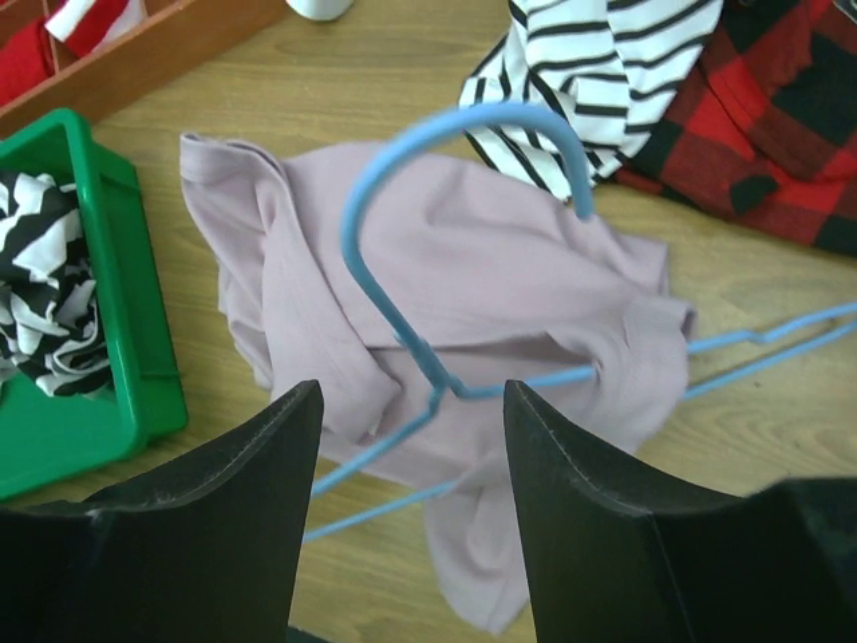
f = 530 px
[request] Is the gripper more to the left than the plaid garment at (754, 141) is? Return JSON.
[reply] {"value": true}
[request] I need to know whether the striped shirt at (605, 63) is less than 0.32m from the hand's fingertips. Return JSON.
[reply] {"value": true}
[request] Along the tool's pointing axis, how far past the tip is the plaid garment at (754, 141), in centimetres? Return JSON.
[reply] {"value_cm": 16.3}
